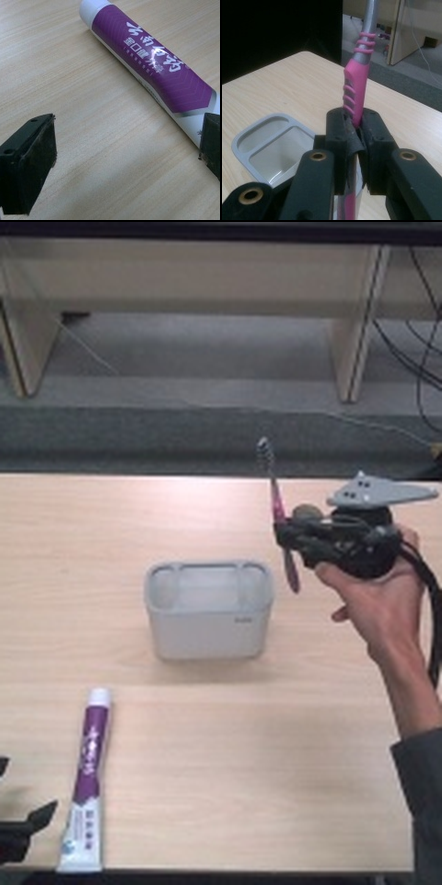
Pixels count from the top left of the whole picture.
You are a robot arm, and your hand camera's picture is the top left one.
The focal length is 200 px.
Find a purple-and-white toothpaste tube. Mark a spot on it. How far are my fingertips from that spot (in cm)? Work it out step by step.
Where the fingertips would meet: at (129, 123), depth ~ 11.4 cm
Purple-and-white toothpaste tube: at (156, 64), depth ~ 13.6 cm
Ahead = object depth - fingertip depth = 13.6 - 11.4 = 2.2 cm
Right of the fingertips ~ 2.0 cm
Down from the fingertips ~ -3.9 cm
Distance = sqrt(ahead**2 + right**2 + down**2) = sqrt(2.2**2 + 2.0**2 + (-3.9)**2) = 4.9 cm
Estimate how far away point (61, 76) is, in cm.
16.3
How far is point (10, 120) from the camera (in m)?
0.14
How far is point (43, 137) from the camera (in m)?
0.08
